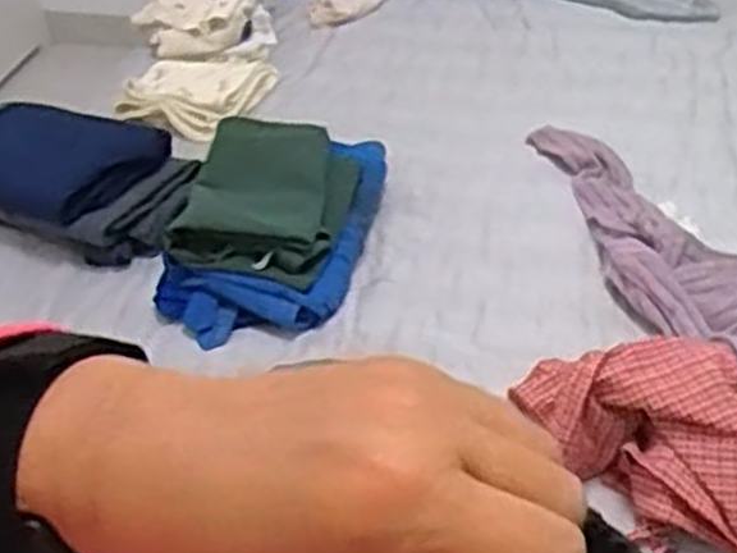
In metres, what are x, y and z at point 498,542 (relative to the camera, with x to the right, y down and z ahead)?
(0.028, 0.058, 0.225)

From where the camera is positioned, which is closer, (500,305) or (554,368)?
(554,368)

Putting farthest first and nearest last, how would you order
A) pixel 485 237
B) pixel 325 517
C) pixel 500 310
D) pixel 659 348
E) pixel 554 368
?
pixel 485 237 → pixel 500 310 → pixel 554 368 → pixel 659 348 → pixel 325 517

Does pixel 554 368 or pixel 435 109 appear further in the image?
pixel 435 109

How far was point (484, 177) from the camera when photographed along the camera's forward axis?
1.481m

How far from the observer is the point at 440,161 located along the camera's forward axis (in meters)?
1.526

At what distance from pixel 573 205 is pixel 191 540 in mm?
1193

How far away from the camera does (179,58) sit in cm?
175.7

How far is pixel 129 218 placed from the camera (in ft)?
4.402

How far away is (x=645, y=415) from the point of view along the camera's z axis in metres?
0.989

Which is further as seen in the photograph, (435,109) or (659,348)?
(435,109)

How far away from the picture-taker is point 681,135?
59.22 inches

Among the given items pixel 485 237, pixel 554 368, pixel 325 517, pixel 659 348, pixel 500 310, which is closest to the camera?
pixel 325 517

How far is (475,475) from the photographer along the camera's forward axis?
23.2cm

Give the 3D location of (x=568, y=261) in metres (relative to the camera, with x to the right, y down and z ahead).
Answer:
(0.252, -0.019, 1.279)

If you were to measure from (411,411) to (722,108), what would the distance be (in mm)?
1450

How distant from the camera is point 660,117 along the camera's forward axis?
5.040ft

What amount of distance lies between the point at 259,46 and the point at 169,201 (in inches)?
19.76

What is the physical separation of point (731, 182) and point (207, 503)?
130.4cm

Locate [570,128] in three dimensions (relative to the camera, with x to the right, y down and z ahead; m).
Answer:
(0.305, -0.224, 1.532)

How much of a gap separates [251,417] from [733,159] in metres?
1.332

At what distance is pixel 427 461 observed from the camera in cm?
23.0

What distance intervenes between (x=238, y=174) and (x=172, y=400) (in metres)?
1.097
